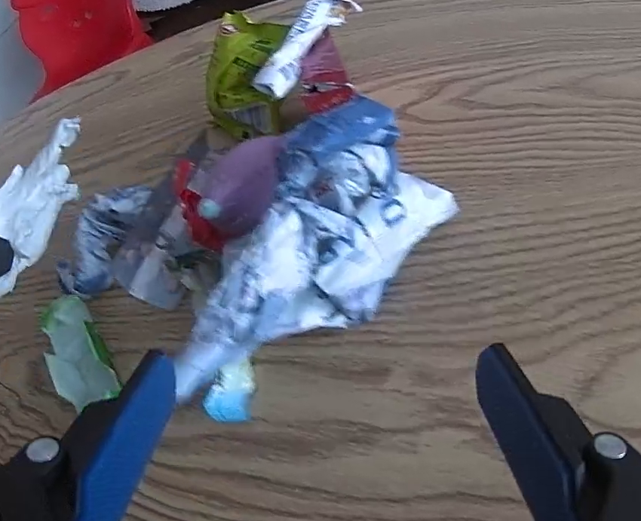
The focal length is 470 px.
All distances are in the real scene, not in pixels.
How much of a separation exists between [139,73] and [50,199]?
29.4 centimetres

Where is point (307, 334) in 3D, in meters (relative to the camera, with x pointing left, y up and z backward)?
(0.006, -0.035, -0.215)

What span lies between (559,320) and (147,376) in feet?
0.530

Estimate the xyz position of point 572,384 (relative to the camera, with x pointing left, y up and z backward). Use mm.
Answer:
(-101, -51, -162)

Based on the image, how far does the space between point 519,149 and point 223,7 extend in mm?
962

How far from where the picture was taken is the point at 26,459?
6.7 cm

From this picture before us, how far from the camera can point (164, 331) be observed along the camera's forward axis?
0.245 meters

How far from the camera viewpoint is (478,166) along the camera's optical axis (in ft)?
0.759

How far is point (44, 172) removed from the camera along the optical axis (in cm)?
19.3

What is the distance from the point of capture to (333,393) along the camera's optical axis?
0.196 metres

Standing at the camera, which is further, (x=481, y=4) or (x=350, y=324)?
(x=481, y=4)

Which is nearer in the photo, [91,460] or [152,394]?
[91,460]

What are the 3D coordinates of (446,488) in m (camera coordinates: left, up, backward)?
(-0.049, -0.089, -0.160)

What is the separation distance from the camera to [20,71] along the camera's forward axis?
1281mm

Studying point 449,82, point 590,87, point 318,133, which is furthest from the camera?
point 449,82

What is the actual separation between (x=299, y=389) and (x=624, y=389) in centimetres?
14.1

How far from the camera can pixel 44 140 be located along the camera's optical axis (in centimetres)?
44.0

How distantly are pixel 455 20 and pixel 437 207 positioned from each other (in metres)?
0.194

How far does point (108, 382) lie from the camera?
0.732 ft

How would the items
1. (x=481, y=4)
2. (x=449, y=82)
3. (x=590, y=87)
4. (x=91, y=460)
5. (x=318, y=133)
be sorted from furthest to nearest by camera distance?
(x=481, y=4)
(x=449, y=82)
(x=590, y=87)
(x=318, y=133)
(x=91, y=460)

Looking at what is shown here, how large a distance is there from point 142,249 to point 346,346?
0.431 ft

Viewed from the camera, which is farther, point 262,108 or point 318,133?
point 262,108

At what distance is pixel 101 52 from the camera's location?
0.938m
